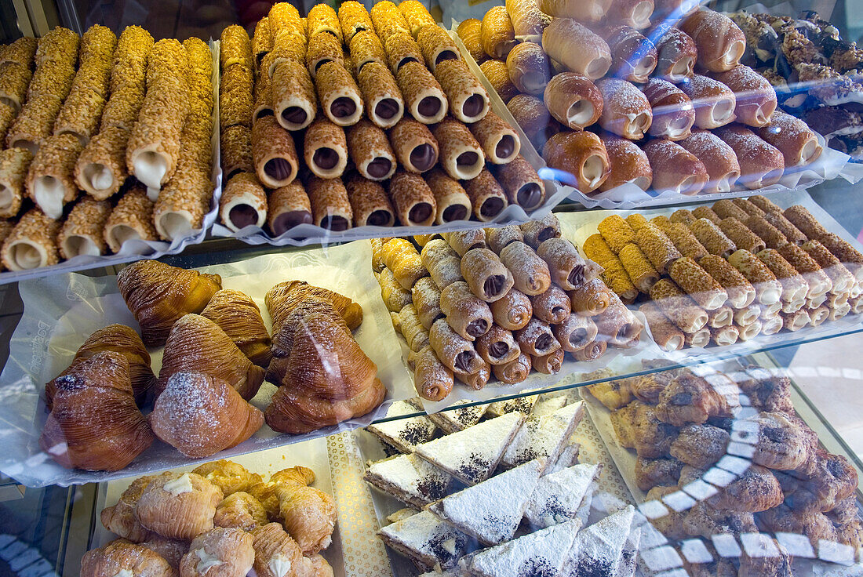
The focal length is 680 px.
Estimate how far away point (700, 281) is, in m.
0.652
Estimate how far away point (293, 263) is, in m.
0.705
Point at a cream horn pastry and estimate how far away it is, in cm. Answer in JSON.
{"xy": [54, 174], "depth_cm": 43.8}
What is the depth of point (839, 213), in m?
0.807
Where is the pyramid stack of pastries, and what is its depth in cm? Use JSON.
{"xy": [497, 304], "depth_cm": 58.3}
